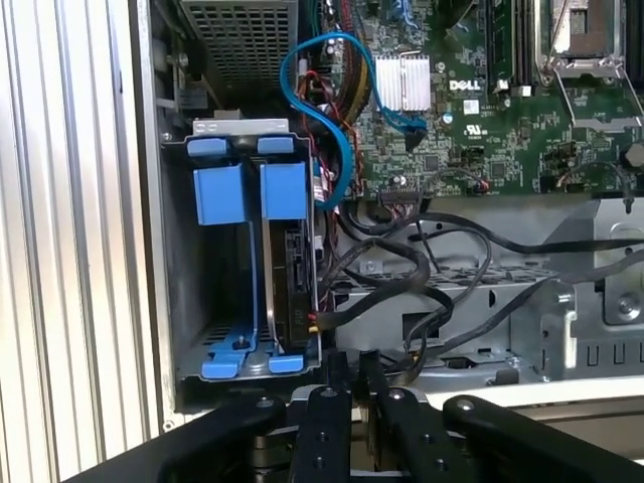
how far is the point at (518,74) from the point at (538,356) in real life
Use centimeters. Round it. 22 cm.
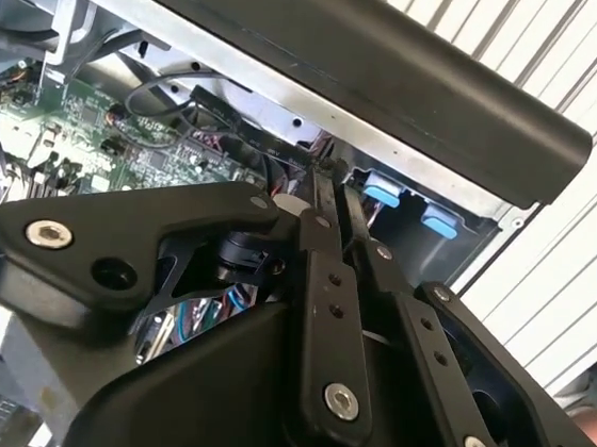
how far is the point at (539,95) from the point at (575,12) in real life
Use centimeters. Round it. 6 cm.
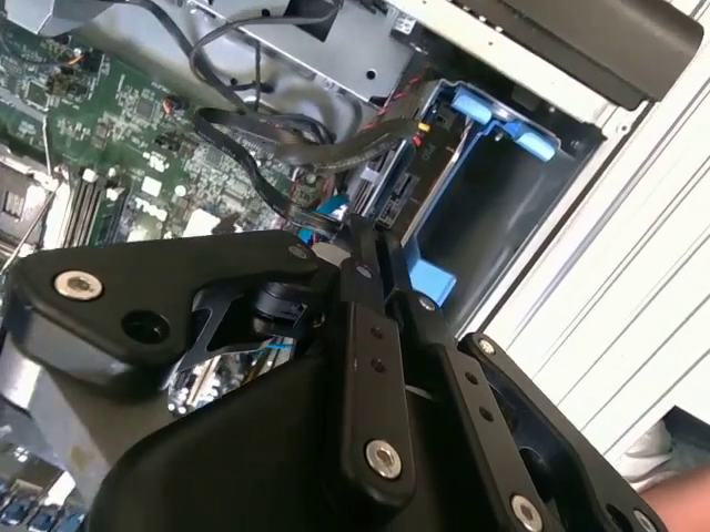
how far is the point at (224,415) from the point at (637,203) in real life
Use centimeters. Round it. 37 cm.
